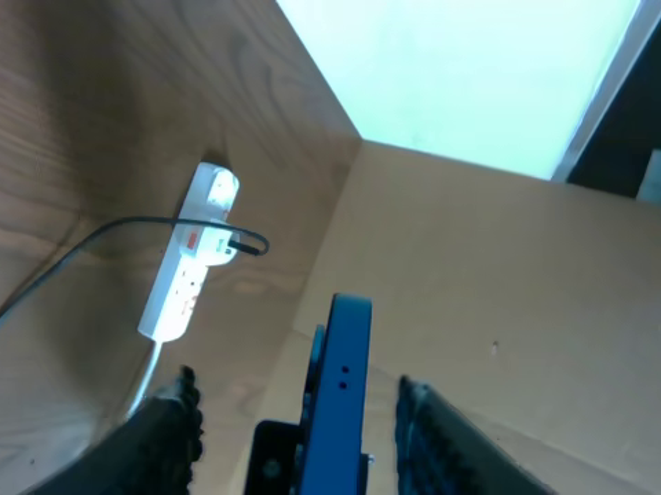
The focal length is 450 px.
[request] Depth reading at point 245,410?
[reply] 83.5 cm or so.
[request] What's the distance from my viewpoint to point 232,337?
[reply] About 69.4 cm.
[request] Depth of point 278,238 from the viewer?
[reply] The depth is 72.7 cm.
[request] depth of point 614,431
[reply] Around 66.9 cm.
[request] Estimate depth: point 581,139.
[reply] It's about 64.4 cm away.
